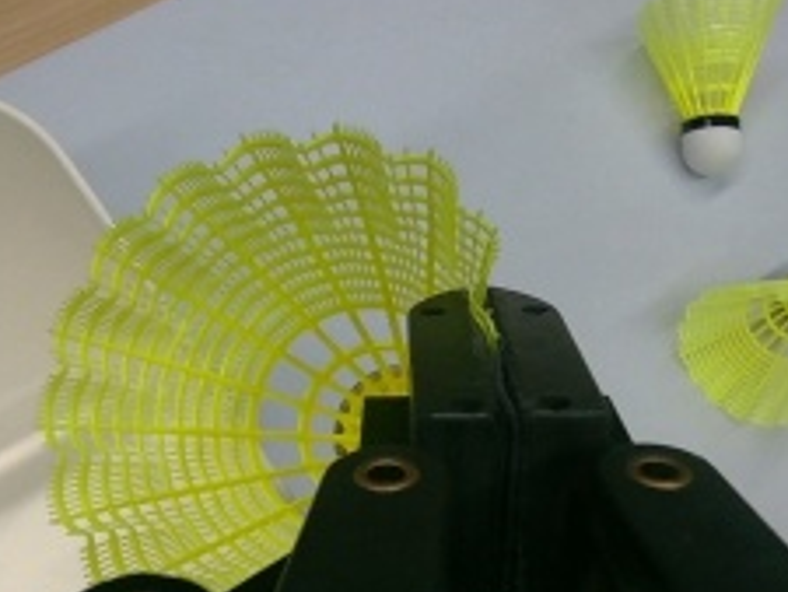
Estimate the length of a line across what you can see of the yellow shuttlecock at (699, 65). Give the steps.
Physical size ≈ 4.8 cm
Endpoints: (649, 53), (750, 79)
Size in the image = √((750 − 649)² + (79 − 53)²) = 104 px
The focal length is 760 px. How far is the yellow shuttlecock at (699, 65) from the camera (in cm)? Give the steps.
Distance from the camera = focal length × physical size ÷ size in the image = 760 × 4.8 ÷ 104 = 35.1 cm
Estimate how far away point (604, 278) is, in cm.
34.6
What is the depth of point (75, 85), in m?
0.34
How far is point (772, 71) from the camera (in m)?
0.39
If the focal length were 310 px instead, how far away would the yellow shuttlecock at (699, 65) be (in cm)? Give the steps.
Distance from the camera = focal length × physical size ÷ size in the image = 310 × 4.8 ÷ 104 = 14.3 cm
